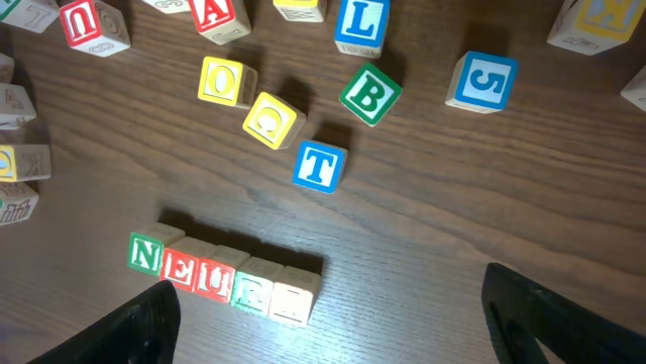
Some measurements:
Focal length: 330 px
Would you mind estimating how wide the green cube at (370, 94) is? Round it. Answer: Approx. 1 in.
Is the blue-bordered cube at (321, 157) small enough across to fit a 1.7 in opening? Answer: Yes.
